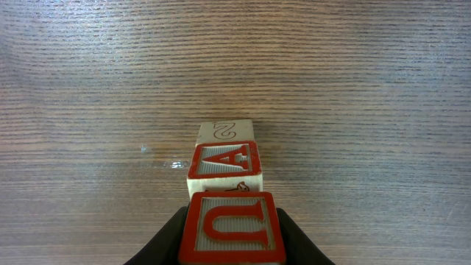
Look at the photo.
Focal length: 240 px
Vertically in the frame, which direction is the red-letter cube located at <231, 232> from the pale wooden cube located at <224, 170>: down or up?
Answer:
down
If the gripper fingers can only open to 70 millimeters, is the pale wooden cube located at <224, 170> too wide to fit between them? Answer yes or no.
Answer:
no
